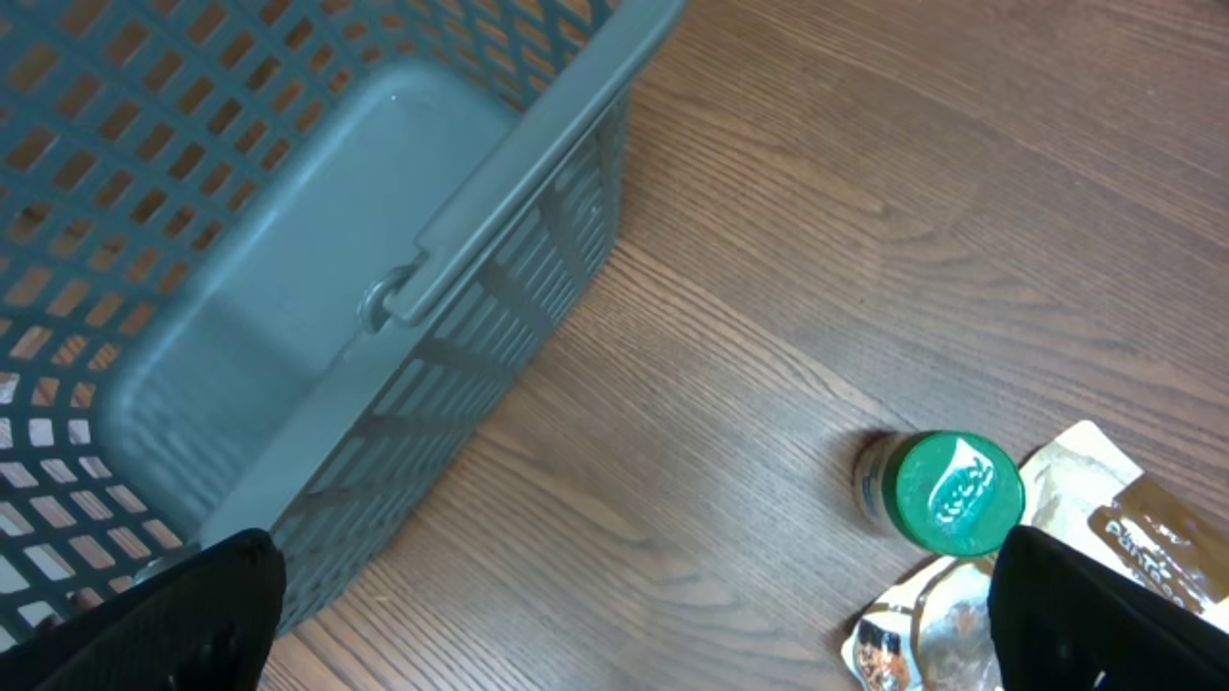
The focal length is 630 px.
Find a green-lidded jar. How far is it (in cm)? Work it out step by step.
Location: (936, 478)
Endpoints: (939, 432), (939, 551)
Apparent size = 551 - 432 = 119 px
Actual size ~ 6.1 cm
Depth = focal length * actual size / apparent size = 630 * 6.1 / 119 = 32.3 cm
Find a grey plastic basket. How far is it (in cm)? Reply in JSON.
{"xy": [310, 183], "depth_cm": 44.4}
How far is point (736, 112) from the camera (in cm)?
46.1
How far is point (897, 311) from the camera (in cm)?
42.6
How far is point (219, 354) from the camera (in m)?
0.43
